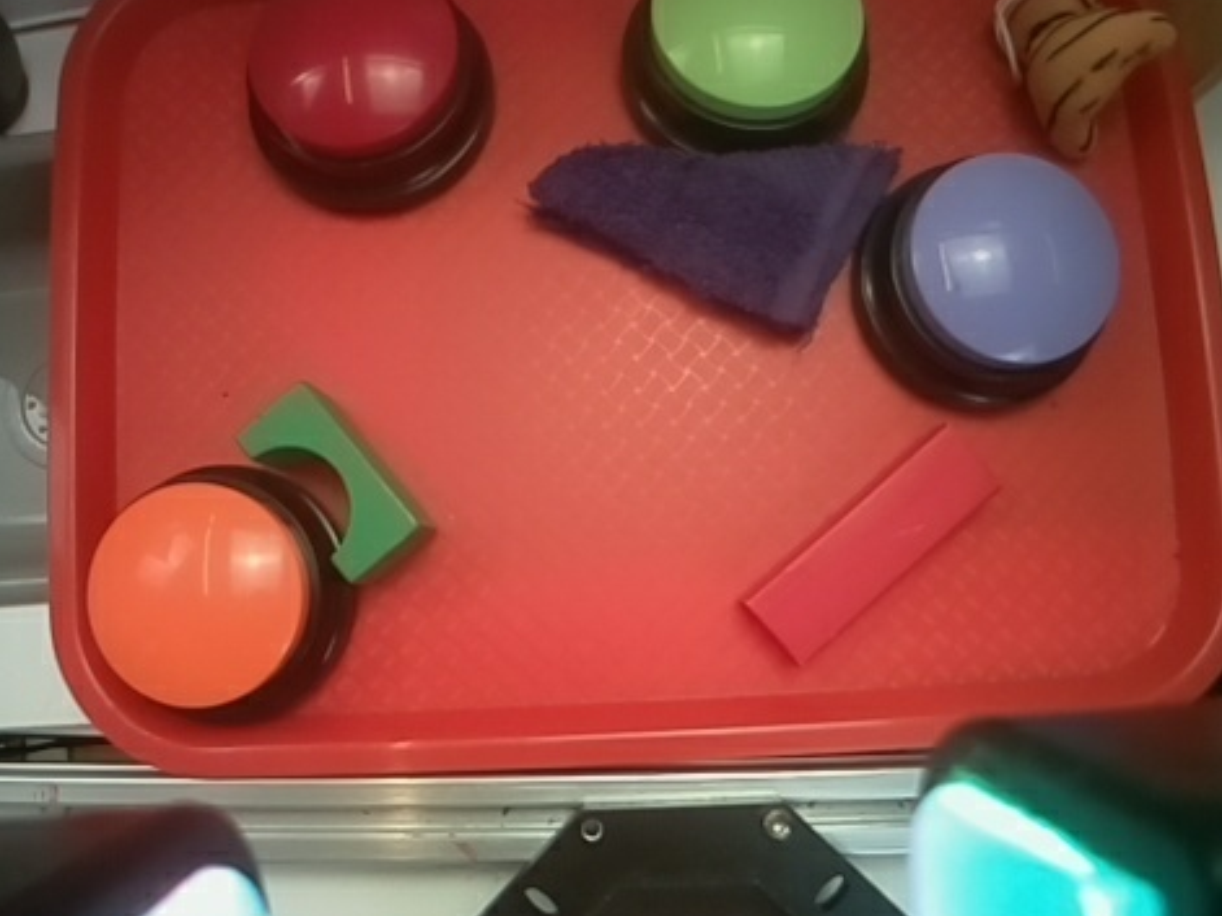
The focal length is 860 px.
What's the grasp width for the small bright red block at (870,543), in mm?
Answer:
Roughly 30mm.
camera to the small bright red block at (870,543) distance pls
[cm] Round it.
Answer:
Approximately 29cm.
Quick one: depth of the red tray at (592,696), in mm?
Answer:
Maybe 298mm.
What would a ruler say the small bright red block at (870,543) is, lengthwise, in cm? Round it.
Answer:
Somewhere around 9cm.
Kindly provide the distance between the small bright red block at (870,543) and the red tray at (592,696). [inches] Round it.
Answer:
The distance is about 4in.
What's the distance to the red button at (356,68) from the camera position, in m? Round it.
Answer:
The red button at (356,68) sits about 0.28m away.
